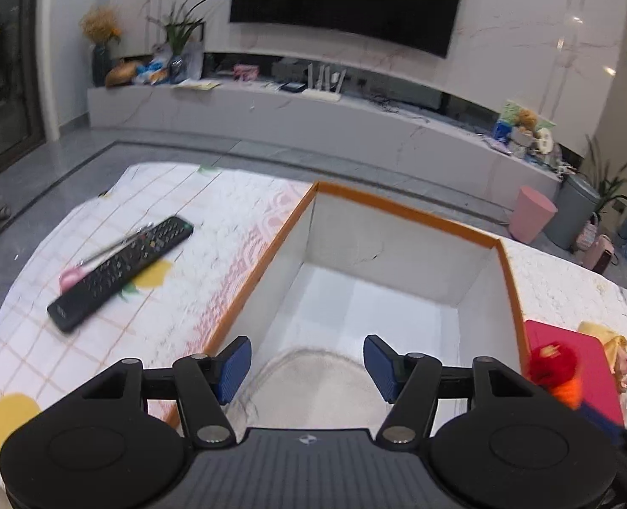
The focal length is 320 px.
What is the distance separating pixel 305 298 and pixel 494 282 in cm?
20.6

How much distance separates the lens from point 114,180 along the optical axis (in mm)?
1237

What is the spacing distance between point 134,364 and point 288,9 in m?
1.80

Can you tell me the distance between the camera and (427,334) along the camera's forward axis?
336 mm

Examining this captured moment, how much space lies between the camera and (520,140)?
1.46 metres

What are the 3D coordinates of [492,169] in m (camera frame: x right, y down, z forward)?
(0.973, -0.472, 1.489)

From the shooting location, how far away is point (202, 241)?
39.9cm

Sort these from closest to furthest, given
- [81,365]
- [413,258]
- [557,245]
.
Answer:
[81,365] < [413,258] < [557,245]

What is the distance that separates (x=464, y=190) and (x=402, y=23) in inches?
38.04

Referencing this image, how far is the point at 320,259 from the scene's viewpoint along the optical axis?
1.276ft

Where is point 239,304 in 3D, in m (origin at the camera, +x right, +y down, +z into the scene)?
(-0.048, 0.033, 0.203)

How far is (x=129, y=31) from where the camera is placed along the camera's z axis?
1487mm

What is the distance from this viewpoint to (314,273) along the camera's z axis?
38.3cm

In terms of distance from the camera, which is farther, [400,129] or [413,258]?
[400,129]

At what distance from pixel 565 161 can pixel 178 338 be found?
90.43 inches

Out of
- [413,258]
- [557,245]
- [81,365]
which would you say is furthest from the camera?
[557,245]

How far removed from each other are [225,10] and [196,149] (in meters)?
0.90

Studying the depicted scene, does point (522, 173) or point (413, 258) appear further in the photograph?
point (522, 173)

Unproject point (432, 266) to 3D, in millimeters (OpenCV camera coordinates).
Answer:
(136, 13, 346)

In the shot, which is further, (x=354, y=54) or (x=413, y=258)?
(x=354, y=54)

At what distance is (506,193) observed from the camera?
5.070 feet

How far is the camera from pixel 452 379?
86mm

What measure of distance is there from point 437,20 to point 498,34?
391 mm
